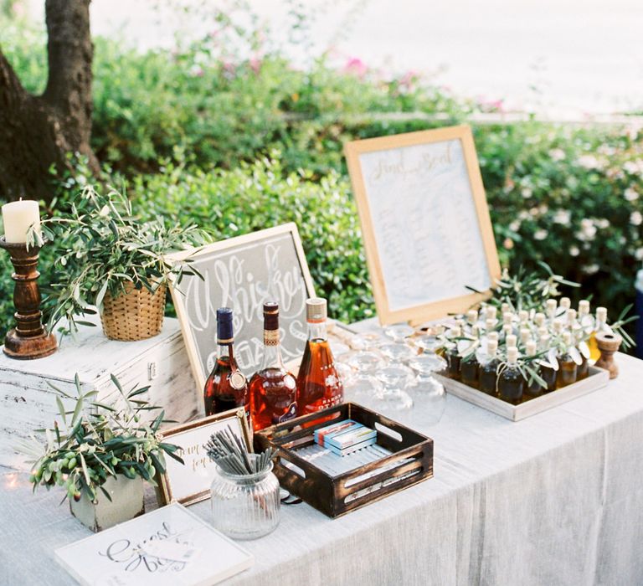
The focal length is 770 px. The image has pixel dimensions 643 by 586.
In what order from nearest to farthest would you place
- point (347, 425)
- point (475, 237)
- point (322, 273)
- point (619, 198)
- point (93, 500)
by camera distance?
1. point (93, 500)
2. point (347, 425)
3. point (475, 237)
4. point (322, 273)
5. point (619, 198)

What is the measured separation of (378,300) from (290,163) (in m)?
2.42

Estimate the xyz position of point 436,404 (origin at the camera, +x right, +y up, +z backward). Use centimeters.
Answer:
(23, -23, -156)

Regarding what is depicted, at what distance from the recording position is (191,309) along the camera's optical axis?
62.4 inches

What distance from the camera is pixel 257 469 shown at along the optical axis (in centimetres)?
119

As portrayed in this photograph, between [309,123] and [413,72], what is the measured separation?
98 cm

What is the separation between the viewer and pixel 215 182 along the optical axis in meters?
3.13

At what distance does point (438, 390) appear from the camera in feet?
5.09

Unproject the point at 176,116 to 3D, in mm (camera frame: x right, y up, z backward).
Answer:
(-854, 1036, -4520)

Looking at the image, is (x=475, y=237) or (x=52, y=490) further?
(x=475, y=237)

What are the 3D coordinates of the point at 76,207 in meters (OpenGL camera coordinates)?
(-0.49, 0.17, -1.55)

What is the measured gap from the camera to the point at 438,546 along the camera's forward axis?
136 centimetres

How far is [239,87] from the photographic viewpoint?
15.7 ft

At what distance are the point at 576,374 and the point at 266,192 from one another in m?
1.43

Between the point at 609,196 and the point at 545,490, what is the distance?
9.52 feet

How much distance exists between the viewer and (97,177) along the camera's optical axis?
3146 millimetres

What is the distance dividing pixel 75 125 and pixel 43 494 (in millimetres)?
2092

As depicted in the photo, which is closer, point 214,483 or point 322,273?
point 214,483

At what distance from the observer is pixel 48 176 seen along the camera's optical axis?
2.97m

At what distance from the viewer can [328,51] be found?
16.6 feet

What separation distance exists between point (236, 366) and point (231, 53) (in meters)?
3.91

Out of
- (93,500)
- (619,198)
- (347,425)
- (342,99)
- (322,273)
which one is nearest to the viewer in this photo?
(93,500)

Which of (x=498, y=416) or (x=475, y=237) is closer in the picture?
(x=498, y=416)
